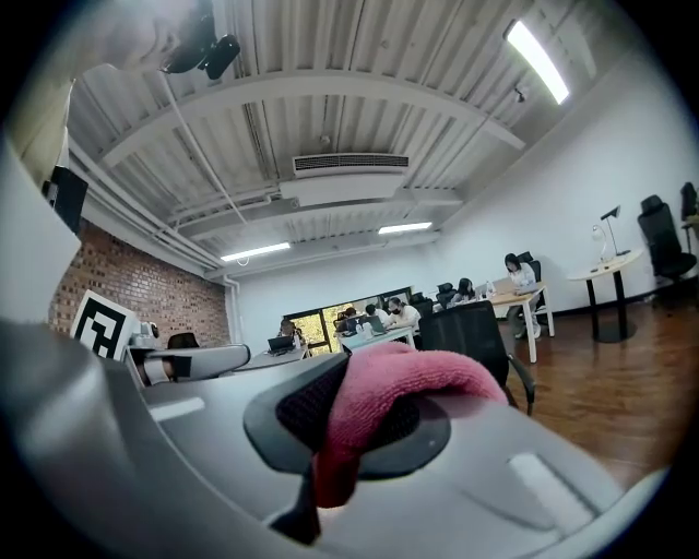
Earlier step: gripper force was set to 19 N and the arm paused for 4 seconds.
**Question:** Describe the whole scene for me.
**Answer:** This is a wide fisheye view of an office with a white ribbed ceiling, a brick wall on the left and a wooden floor. Several people sit at desks in the background, with black office chairs around the room. In the foreground, a pink cloth hangs over a dark part of the gripper.

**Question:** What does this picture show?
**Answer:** It shows a pink cloth close to the camera on a gripper, with people working at desks in an office behind it.

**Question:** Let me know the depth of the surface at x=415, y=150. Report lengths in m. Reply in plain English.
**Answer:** Somewhere near 1.86m.

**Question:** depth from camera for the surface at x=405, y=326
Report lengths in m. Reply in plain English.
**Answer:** Roughly 1.90m from the viewpoint.

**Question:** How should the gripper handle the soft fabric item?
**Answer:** Hold it with a gentle but secure pinch and move slowly so it doesn't slip or snag.

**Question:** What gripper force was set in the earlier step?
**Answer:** The gripper force was set to 19 N.

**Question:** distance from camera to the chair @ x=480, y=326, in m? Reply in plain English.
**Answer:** 0.78m, roughly.

